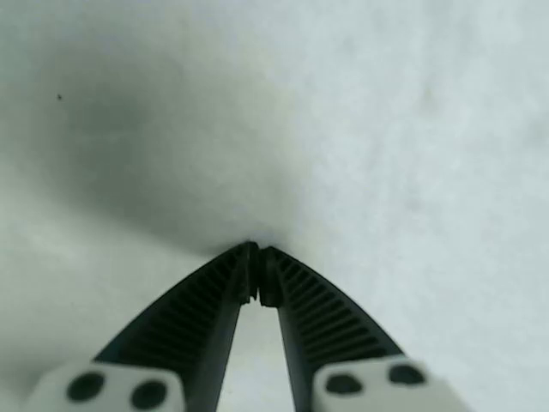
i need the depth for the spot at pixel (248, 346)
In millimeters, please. 170 mm
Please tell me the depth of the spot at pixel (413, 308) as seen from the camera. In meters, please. 0.167 m
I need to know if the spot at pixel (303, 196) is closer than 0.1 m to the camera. nope
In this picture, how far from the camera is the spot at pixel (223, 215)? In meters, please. 0.136 m
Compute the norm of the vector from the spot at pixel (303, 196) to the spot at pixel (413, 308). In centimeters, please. 7.5 cm
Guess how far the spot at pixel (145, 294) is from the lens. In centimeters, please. 15.2 cm
